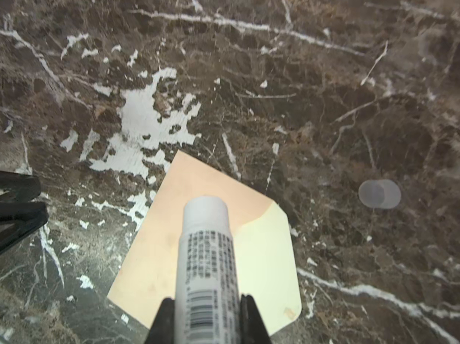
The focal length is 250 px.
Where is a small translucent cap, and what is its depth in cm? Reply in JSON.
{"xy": [380, 193], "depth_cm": 24.1}
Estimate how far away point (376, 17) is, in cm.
27.7
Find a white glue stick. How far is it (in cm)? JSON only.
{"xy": [207, 310], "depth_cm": 8.0}
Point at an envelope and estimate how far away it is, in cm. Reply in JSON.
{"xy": [145, 281], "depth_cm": 25.7}
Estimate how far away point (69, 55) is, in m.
0.304
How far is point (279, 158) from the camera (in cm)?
26.5
